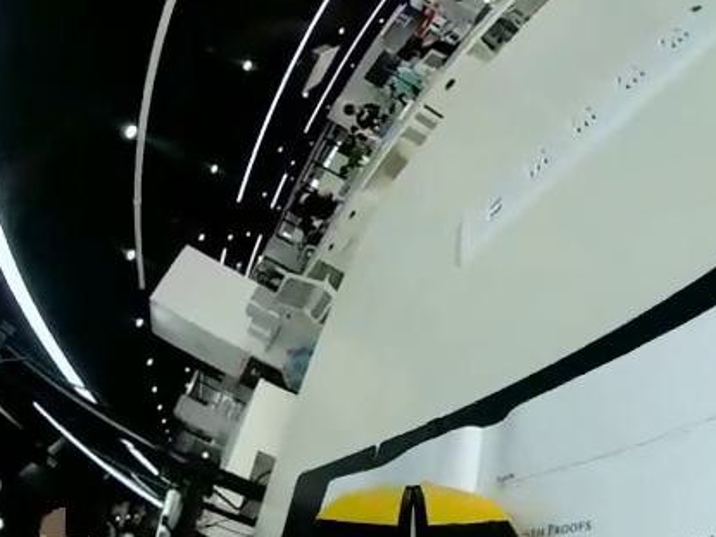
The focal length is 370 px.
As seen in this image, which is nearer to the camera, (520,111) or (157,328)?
(520,111)

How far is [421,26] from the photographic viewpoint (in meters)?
3.81

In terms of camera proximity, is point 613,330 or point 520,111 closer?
point 613,330

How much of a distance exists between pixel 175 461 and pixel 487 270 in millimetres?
570

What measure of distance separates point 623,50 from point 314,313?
328.1 cm

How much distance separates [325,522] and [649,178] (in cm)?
14.6

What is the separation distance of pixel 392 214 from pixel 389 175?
2.31 meters

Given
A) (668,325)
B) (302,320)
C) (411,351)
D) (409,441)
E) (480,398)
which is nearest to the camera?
(668,325)

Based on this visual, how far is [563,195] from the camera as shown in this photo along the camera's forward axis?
0.468 feet

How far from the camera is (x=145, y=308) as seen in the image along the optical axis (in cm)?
430.1

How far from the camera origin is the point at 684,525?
32mm

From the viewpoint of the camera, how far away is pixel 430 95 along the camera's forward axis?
1.92m

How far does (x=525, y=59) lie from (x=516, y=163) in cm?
24.0

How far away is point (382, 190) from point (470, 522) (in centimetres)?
262.6

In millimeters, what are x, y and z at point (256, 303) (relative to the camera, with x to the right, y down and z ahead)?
(-1064, 333, 3685)

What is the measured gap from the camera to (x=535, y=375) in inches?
4.01

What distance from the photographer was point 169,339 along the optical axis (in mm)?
4474

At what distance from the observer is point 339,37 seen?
5101 millimetres

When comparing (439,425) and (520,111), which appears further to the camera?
(520,111)

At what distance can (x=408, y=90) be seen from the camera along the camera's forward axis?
195.41 inches

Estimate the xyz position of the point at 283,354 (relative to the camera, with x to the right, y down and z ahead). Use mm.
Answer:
(-884, 984, 4124)

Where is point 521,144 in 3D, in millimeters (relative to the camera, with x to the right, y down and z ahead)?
(108, -89, 223)

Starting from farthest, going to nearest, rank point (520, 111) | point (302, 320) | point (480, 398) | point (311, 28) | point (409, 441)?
point (311, 28) → point (302, 320) → point (520, 111) → point (409, 441) → point (480, 398)
